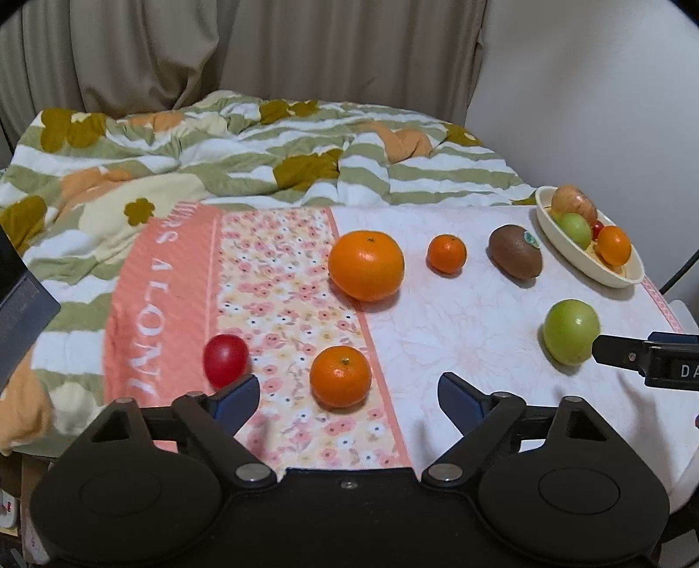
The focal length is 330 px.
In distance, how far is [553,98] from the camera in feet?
2.594

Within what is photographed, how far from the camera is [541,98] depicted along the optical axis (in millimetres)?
842

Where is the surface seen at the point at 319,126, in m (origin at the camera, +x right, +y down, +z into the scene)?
(-0.093, -0.553, 0.901)

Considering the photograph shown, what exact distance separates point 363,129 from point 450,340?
80.0 cm

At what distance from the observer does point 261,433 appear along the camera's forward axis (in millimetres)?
178

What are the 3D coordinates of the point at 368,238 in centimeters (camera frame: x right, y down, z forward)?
(1.4, -4.8, 23.4)

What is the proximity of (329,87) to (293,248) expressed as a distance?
1255 mm

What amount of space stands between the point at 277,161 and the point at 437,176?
42.8 centimetres

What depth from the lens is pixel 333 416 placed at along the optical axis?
0.630 feet

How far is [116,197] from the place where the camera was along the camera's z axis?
0.518 m

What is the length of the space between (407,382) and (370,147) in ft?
2.294

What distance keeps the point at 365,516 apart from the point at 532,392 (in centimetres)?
22.0

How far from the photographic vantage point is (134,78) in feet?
2.540

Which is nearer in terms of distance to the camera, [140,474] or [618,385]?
[140,474]

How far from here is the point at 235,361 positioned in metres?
0.184

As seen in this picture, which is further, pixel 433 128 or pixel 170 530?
pixel 433 128

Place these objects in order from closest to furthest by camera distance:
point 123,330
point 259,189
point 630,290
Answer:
1. point 123,330
2. point 630,290
3. point 259,189

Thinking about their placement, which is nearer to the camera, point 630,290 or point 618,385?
point 618,385

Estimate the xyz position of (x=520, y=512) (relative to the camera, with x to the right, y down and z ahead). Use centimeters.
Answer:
(3.1, 3.8, 4.5)

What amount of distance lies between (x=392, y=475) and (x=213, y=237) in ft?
0.872

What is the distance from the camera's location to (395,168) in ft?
2.664

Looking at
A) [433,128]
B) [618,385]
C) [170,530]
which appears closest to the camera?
[170,530]

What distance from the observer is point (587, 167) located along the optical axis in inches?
30.00
